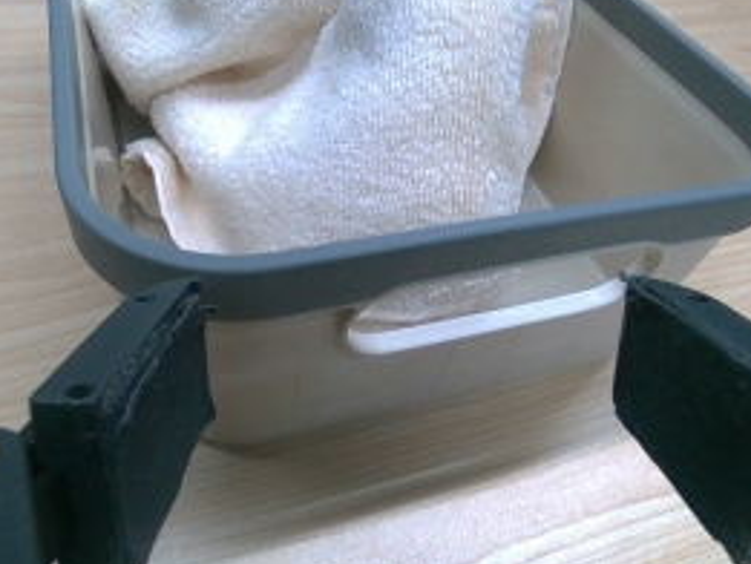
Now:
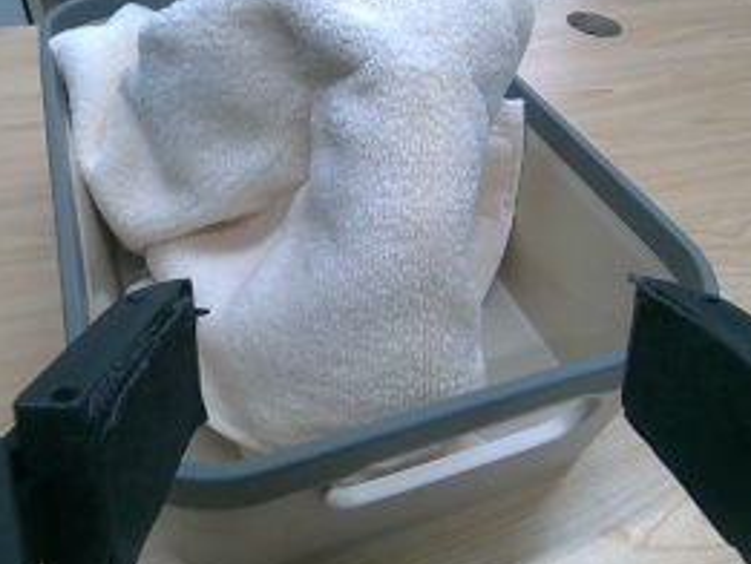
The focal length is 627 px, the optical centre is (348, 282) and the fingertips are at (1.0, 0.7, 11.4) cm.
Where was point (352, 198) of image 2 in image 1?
[393, 0]
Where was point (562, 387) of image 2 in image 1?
[623, 223]
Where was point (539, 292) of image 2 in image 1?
[576, 194]
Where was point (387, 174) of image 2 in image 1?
out of view
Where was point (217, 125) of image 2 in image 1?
out of view
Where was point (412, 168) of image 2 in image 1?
out of view
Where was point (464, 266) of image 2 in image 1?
[517, 91]
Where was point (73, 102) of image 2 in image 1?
out of view
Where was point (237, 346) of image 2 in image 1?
[249, 181]
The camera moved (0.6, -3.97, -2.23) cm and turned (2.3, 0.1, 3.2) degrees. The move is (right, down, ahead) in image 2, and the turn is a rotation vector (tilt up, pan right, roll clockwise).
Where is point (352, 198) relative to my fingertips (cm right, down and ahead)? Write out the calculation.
Match in image 1: (393, 0)
Lens distortion: small
Corrected for the turn = (393, 0) rotated by (-2.3, -0.1, -3.2) degrees = (376, 28)
Parallax in y = 28 - 198 = -170 px
Pixels from centre = 28 - 282 = -254 px
Depth = (focal length × move down - pixels from centre × move ahead) / parallax = (627 × (-3.97) - (-254) × (-2.23)) / (-170) = (-2489.19 - 566.42) / (-170) = -3055.61 / (-170) = 18.0 cm
Right of the camera = (x - centre x) × depth / focal length = (352 - 348) × 18.0 / 627 = 0.1 cm
Down from the camera = (y - centre y) × depth / focal length = (198 - 282) × 18.0 / 627 = -2.4 cm
Offset = (right, down, depth) - fingertips = (0.1, -2.4, 18.0) - (1.0, 0.7, 11.4) = (-0.9, -3.1, 6.6) cm
Between the fingers? no
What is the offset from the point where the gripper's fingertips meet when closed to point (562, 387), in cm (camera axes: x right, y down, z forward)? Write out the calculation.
Match in image 1: (623, 223)
Lens distortion: small
Corrected for the turn = (623, 223) rotated by (-2.3, -0.1, -3.2) degrees = (618, 233)
Parallax in y = 233 - 387 = -154 px
Pixels from centre = 233 - 282 = -49 px
Depth = (focal length × move down - pixels from centre × move ahead) / parallax = (627 × (-3.97) - (-49) × (-2.23)) / (-154) = (-2489.19 - 109.27) / (-154) = -2598.46 / (-154) = 16.9 cm
Right of the camera = (x - centre x) × depth / focal length = (562 - 348) × 16.9 / 627 = 5.8 cm
Down from the camera = (y - centre y) × depth / focal length = (387 - 282) × 16.9 / 627 = 2.8 cm
Offset = (right, down, depth) - fingertips = (5.8, 2.8, 16.9) - (1.0, 0.7, 11.4) = (4.8, 2.1, 5.5) cm
Between the fingers? no
